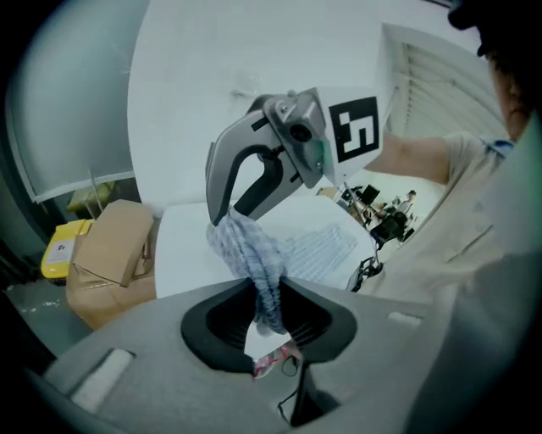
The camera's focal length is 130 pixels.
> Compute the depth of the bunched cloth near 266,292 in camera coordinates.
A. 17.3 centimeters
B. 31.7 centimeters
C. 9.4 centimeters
C.
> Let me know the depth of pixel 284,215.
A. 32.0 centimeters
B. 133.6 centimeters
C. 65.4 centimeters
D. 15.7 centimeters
C.
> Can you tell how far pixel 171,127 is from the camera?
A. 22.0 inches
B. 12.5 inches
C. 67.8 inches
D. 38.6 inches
B.
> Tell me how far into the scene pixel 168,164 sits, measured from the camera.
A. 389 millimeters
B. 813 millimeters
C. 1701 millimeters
A.
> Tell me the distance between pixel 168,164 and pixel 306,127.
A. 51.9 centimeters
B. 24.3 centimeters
A.
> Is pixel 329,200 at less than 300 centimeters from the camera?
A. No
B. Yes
B.
